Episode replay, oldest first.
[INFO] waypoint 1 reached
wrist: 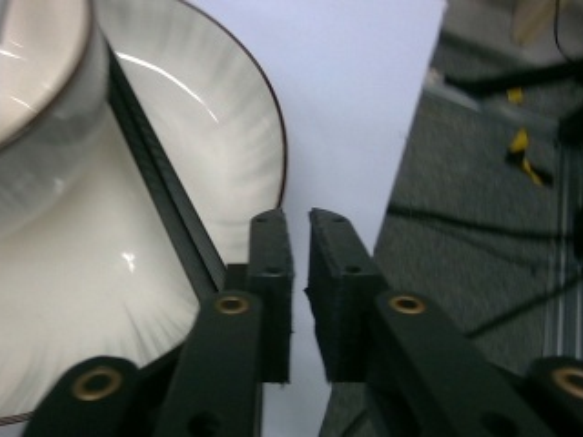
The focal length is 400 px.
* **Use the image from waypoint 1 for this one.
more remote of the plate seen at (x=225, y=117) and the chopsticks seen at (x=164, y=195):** the plate
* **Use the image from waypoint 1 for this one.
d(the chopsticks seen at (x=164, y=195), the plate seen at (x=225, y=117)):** 5.4 cm
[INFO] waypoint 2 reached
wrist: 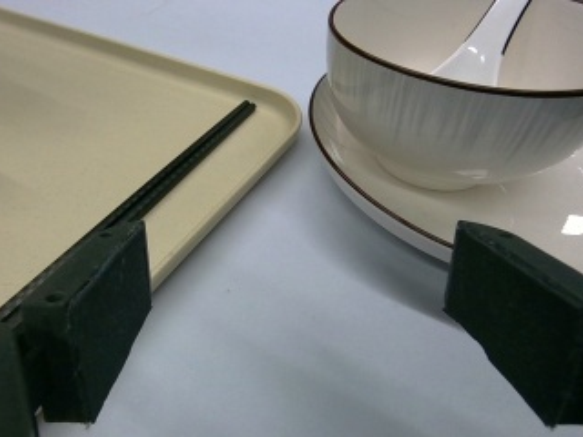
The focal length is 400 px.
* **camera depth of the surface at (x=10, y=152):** 19.5 cm
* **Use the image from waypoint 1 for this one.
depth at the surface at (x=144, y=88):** 17.4 cm
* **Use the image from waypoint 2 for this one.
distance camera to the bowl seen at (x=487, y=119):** 12.8 cm
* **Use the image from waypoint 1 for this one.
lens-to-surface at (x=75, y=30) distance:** 11.2 cm
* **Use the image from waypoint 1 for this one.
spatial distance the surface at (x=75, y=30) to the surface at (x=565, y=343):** 108.6 cm
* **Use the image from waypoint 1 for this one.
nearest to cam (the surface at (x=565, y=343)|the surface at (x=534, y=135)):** the surface at (x=565, y=343)
